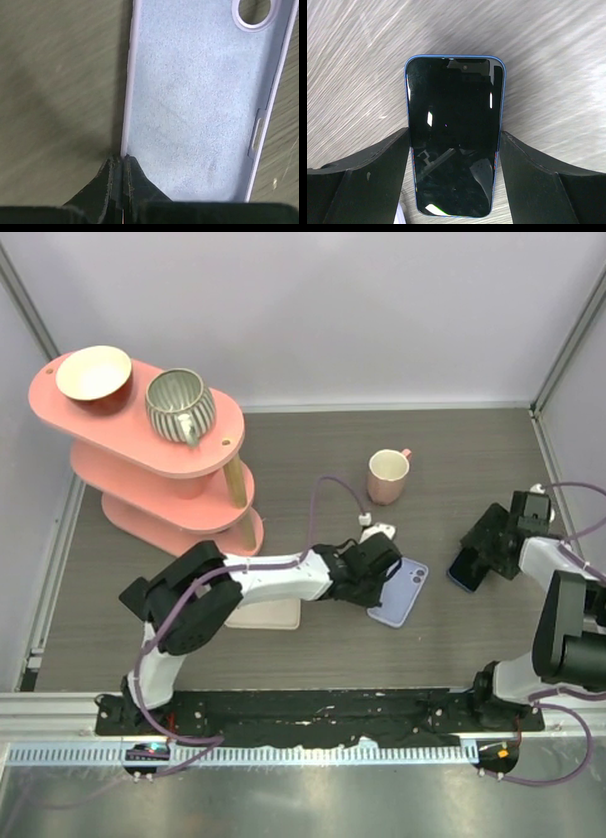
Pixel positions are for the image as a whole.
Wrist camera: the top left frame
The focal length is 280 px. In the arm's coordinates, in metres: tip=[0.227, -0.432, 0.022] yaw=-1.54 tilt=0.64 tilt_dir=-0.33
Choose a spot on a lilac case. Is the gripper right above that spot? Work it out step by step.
Lilac case: pixel (198, 100)
Spot straight below the gripper: (119, 159)
Gap right in the image ≈ 0.045 m
Gap up in the image ≈ 0.033 m
Image right, in the arm's axes = (cos(yaw), sin(yaw)) = (cos(-1.54), sin(-1.54)) = (0.031, -1.000)
Image up, in the arm's axes = (-sin(yaw), cos(yaw)) = (1.000, 0.031)
Move = gap right · image right + gap up · image up = 0.045 · (0.031, -1.000) + 0.033 · (1.000, 0.031) = (0.034, -0.044) m
Goal = tip + move = (0.227, -0.432) + (0.034, -0.044) = (0.261, -0.476) m
Length of the move = √(0.034² + (-0.044)²) = 0.056 m
Lined up (within 0.02 m)? 0.056 ≥ 0.02, so no
